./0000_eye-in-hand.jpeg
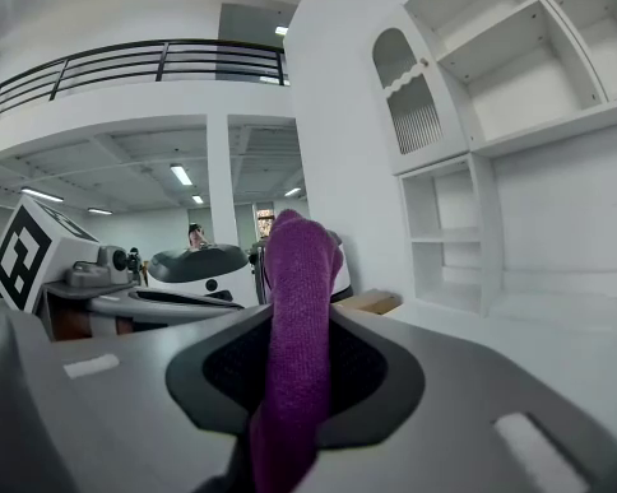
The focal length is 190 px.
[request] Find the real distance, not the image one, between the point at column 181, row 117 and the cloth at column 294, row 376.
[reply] 225.0 centimetres.
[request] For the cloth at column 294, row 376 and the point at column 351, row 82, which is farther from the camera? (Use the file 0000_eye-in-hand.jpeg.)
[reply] The point at column 351, row 82.
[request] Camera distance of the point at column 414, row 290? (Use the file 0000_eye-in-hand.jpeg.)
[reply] 72.1 centimetres.
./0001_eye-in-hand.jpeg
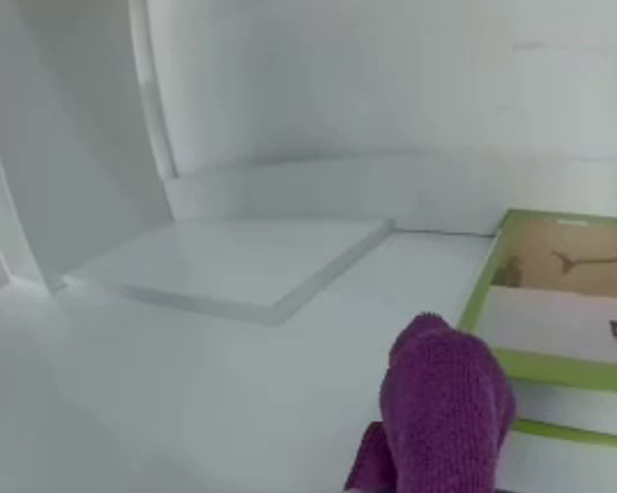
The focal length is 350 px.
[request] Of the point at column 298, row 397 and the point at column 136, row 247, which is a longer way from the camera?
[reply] The point at column 136, row 247.
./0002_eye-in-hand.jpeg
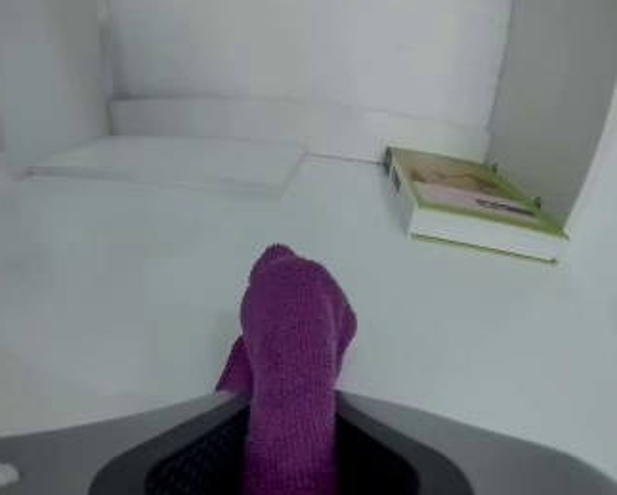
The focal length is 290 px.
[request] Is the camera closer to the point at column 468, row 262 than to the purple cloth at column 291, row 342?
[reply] No.
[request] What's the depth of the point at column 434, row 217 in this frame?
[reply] 24.3 centimetres.
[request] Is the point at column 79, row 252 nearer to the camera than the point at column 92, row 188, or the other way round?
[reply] The point at column 79, row 252.
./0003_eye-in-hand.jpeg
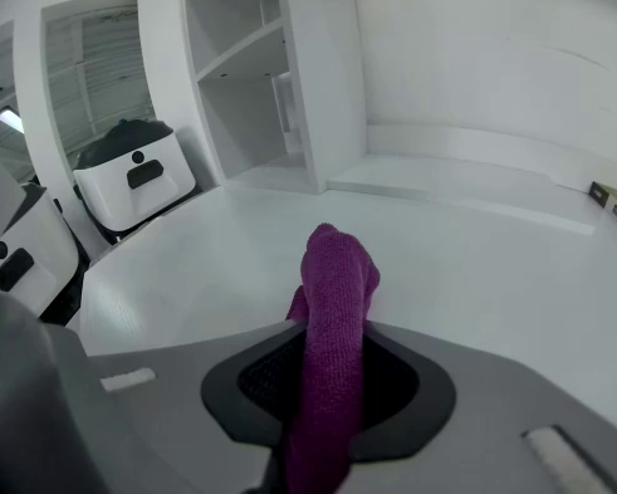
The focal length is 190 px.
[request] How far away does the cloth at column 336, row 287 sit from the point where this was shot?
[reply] 8.9 centimetres.
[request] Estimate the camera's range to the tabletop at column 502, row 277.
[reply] 11.1 centimetres.
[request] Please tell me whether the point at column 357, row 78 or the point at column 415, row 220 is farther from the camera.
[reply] The point at column 357, row 78.
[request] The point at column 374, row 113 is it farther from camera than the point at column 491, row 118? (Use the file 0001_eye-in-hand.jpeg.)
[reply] Yes.
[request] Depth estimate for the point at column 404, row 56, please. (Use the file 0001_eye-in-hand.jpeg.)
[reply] 33.9 centimetres.
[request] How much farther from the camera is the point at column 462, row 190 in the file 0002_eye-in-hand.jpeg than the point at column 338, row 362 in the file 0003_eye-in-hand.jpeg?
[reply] 21.8 centimetres.
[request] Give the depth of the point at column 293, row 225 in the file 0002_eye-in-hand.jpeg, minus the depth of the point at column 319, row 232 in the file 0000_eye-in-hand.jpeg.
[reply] 16.0 centimetres.
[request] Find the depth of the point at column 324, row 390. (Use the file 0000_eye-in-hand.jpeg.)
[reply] 7.9 centimetres.
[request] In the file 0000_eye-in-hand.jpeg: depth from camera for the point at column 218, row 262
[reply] 86.2 centimetres.
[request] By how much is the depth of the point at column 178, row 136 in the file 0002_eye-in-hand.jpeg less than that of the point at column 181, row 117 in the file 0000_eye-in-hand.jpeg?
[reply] 95.6 centimetres.
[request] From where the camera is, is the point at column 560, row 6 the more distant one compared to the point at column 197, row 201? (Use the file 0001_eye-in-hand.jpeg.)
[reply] No.
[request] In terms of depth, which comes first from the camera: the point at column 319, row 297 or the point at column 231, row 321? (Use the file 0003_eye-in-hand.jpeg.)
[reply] The point at column 319, row 297.
